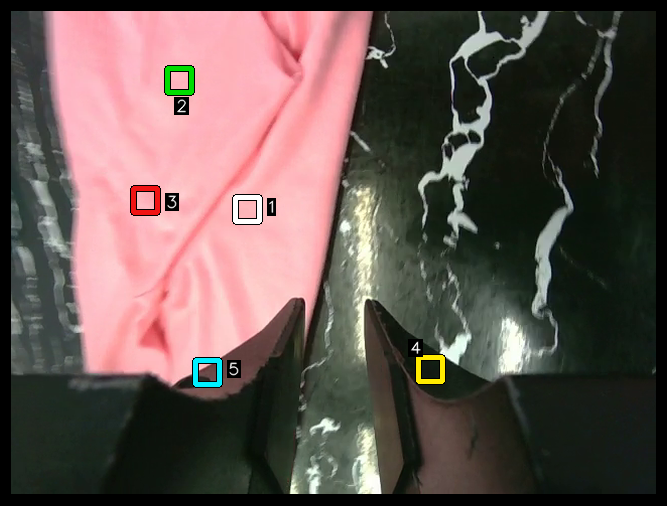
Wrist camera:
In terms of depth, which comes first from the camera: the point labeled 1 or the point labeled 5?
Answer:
the point labeled 5
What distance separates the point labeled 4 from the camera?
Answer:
around 8.2 centimetres
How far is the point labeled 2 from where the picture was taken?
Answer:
around 21.4 centimetres
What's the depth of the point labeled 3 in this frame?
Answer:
around 25.1 centimetres
